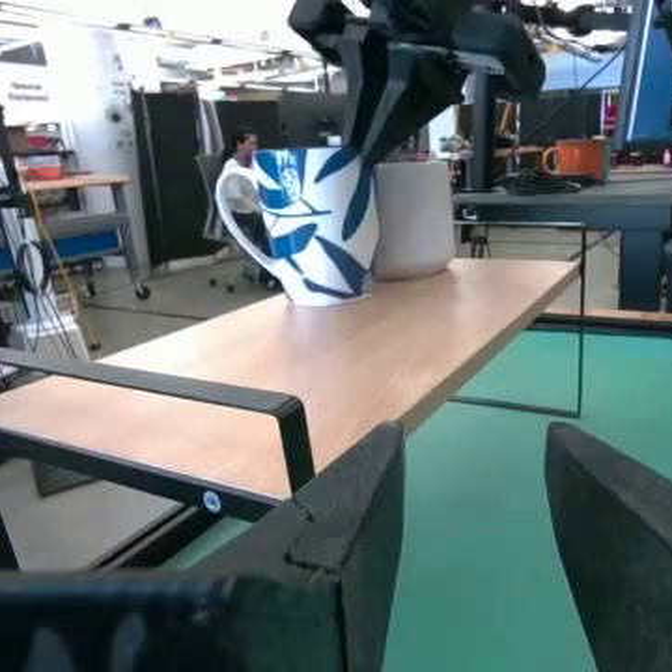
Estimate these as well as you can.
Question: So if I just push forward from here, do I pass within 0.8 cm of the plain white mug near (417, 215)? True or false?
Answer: false

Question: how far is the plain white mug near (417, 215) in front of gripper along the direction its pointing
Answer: I'd say 15.2 in.

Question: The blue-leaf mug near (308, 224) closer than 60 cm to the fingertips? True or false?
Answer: true

